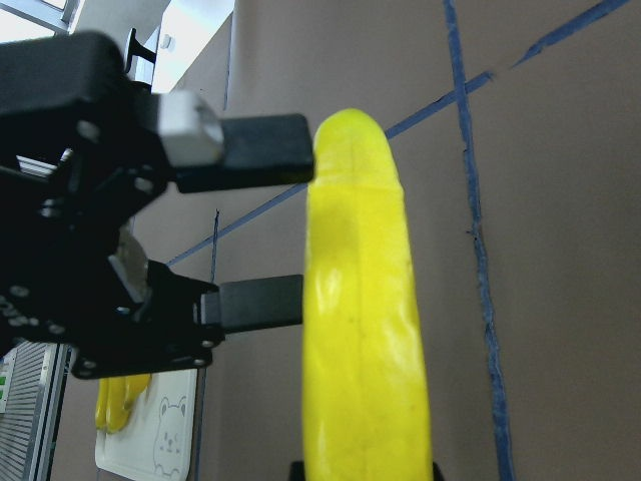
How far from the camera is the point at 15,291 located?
0.158 m

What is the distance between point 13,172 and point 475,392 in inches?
10.32

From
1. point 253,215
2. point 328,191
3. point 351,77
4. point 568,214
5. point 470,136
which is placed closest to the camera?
point 328,191

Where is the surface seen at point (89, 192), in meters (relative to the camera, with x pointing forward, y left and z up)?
(0.136, 0.068, 0.014)

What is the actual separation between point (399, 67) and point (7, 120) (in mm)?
346

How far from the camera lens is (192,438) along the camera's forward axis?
0.561 m

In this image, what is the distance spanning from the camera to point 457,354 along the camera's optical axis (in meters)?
0.299

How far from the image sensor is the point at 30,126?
0.115 m

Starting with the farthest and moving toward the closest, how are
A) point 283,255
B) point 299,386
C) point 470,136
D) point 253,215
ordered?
point 253,215, point 283,255, point 299,386, point 470,136

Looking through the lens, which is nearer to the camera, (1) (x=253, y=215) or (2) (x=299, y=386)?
(2) (x=299, y=386)

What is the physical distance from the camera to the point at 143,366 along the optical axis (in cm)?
21.3

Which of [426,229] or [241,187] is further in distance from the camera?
[426,229]

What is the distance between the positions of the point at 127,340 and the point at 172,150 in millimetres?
108

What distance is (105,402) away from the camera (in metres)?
0.756

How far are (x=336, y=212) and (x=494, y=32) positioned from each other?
0.848 feet

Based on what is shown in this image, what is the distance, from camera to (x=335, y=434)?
0.118 m

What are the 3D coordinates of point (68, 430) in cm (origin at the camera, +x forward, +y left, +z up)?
(104.3, 57.1, -43.2)

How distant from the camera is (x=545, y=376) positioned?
0.253 m

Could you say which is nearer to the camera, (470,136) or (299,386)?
(470,136)

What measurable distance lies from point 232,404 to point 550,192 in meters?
0.390

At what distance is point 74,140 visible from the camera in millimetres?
120

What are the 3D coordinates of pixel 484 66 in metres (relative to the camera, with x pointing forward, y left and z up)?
(0.330, -0.116, 0.123)

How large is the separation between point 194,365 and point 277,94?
42.8cm
